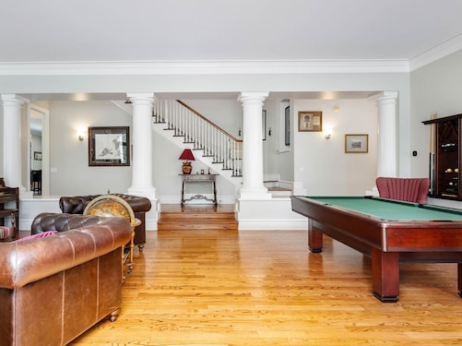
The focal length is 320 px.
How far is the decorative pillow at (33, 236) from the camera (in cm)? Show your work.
Edge pixels: (15, 241), (57, 232)
Physical size ≈ 31.4 cm
Size in the image = √((57 - 15)² + (241 - 232)²) = 43 px
Distance from the camera = focal length × physical size / size in the image = 320 × 31.4 / 43 = 233.7 cm
